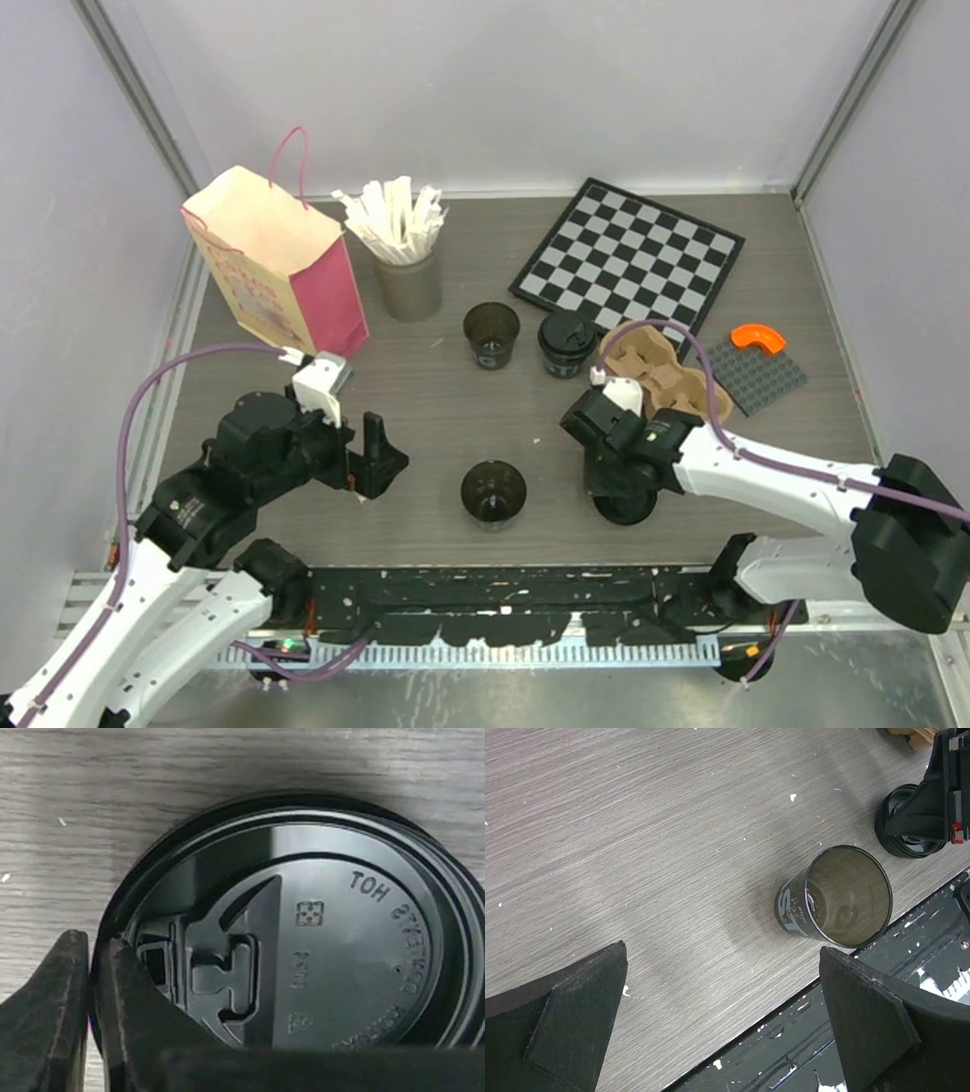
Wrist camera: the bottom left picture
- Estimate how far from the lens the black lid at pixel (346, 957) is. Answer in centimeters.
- Roughly 16.0 cm.
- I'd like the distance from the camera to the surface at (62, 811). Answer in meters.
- 0.158 m or so.
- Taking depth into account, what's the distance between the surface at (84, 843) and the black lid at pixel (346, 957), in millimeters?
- That's roughly 70 mm.
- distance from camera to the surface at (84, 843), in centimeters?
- Depth: 16.3 cm.
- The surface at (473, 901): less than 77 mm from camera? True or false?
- False.
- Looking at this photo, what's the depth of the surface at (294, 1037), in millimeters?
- The surface at (294, 1037) sits about 171 mm away.
